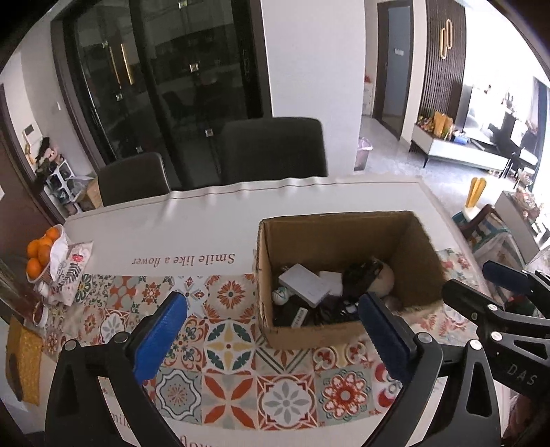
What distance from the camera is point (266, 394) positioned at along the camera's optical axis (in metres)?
0.256

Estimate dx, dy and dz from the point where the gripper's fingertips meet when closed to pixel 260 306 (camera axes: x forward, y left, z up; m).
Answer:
(0.073, 0.012, -0.039)

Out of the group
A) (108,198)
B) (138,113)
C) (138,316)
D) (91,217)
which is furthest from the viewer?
(138,113)

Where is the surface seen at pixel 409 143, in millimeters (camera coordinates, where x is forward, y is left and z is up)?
(2045, -1695, 1119)

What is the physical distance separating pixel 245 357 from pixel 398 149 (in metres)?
2.720

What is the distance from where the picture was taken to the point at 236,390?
0.856 ft

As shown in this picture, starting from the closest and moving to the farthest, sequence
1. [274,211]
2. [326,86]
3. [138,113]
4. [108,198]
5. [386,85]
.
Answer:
1. [274,211]
2. [108,198]
3. [326,86]
4. [138,113]
5. [386,85]

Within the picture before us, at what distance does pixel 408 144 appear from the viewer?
206.8 centimetres

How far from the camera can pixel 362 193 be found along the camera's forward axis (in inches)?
20.73

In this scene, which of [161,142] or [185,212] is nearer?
[185,212]

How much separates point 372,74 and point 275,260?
12.064 feet

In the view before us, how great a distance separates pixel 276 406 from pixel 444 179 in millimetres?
2547

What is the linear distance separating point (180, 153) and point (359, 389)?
169.0 cm

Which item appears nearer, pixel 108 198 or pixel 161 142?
pixel 108 198

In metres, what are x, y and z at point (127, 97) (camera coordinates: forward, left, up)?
(1.036, 1.075, 1.011)

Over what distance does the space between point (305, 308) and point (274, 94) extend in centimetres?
121.3

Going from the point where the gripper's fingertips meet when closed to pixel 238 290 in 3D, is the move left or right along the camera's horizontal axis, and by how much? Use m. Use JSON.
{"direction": "left", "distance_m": 0.063}

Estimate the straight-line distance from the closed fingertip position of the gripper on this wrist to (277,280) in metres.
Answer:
0.243

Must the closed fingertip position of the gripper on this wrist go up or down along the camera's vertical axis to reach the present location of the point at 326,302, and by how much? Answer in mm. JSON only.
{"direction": "down", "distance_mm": 74}

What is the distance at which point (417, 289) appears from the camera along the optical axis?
0.848 ft

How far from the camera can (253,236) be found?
462 millimetres

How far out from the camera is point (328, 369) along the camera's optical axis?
0.273 meters

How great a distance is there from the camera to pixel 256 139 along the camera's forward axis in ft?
2.225

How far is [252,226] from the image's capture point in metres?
0.482

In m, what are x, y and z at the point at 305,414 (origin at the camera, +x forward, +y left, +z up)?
(0.228, -0.049, -0.271)

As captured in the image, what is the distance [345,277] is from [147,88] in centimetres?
158.4

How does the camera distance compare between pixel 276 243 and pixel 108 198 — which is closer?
pixel 276 243
